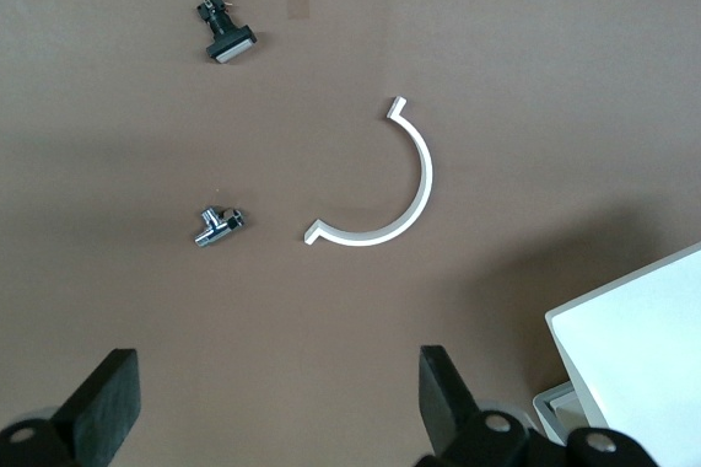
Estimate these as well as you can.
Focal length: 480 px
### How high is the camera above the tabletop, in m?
0.53

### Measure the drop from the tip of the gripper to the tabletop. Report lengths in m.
0.39

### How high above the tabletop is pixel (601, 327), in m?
0.15

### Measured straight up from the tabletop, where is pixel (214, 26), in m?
0.02

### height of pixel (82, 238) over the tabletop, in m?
0.00

